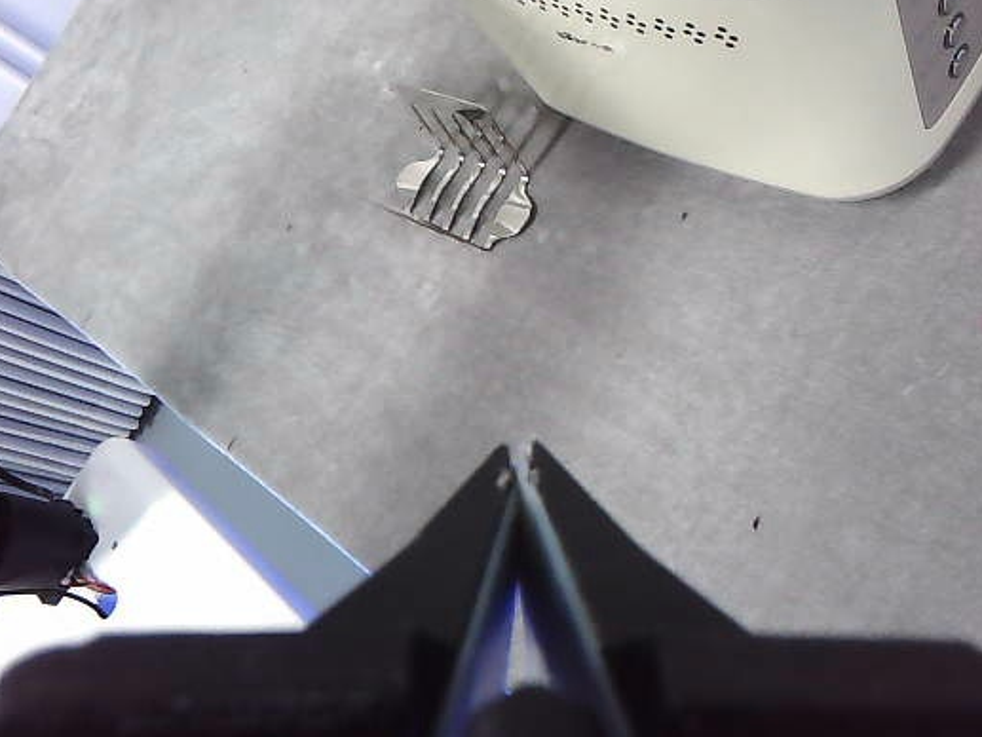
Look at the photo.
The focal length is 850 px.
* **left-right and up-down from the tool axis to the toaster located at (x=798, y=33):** Right by 10 cm / up by 5 cm
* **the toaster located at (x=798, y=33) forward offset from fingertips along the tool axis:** 21 cm
